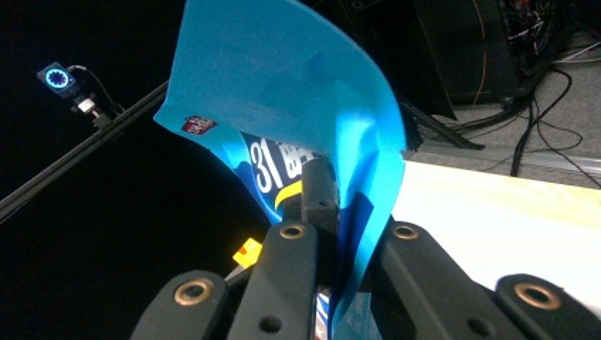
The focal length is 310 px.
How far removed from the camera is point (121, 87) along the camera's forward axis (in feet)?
3.425

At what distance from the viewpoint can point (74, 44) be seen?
96.5cm

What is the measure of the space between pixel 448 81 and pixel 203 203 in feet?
4.029

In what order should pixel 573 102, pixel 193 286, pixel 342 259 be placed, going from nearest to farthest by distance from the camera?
pixel 193 286
pixel 342 259
pixel 573 102

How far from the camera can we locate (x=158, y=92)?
41.70 inches

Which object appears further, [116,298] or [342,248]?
[116,298]

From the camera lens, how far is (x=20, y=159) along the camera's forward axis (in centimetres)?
94.6

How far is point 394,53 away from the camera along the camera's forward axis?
1.413 meters

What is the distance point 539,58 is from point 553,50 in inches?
4.25

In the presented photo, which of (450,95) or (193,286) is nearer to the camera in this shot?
(193,286)

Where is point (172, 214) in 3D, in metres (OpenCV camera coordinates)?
(-0.491, 0.173, 1.181)

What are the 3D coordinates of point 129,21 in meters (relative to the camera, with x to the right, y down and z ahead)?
(-0.573, -0.497, 1.027)

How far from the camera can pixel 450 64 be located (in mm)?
1370

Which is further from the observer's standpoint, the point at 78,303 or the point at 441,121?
the point at 441,121

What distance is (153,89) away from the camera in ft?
3.570

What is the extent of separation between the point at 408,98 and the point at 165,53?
3.744ft

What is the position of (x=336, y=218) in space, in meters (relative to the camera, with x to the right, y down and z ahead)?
(0.010, 0.013, 0.082)

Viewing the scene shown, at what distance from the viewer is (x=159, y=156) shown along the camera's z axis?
1.117 meters

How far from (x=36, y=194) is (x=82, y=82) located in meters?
0.380

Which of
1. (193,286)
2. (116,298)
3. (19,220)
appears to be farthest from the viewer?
(116,298)

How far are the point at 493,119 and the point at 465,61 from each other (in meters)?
0.337

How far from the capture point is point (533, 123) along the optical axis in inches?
53.07

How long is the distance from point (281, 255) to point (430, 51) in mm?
1428
